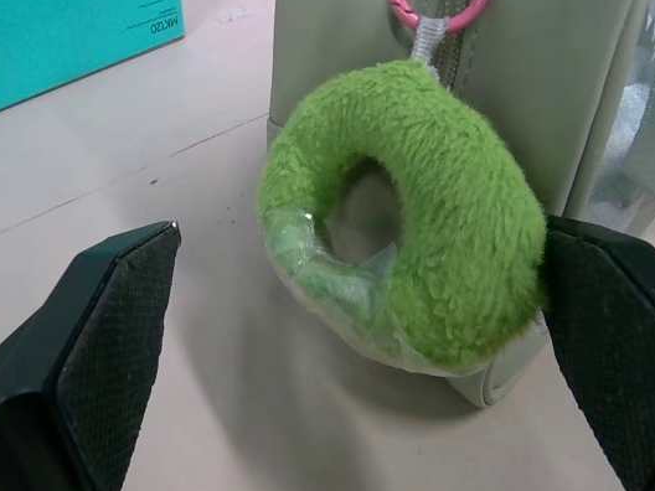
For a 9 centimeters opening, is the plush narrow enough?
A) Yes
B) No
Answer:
A
